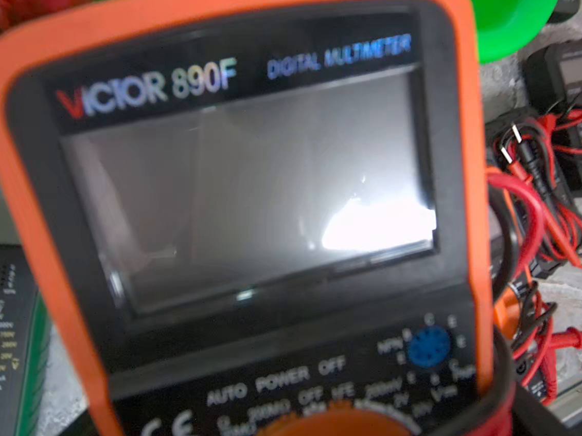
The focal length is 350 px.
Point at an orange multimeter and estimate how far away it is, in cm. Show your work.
Pixel: (233, 137)
Edge pixels: (26, 252), (486, 207)
Span in pixels = √((486 - 26)² + (252 - 207)²) = 462 px
Actual span ≈ 7.4 cm
Depth = focal length · actual span / span in pixels = 350 · 7.4 / 462 = 5.6 cm
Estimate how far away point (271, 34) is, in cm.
5.1
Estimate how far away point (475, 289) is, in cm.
6.2
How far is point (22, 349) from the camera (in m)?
0.171
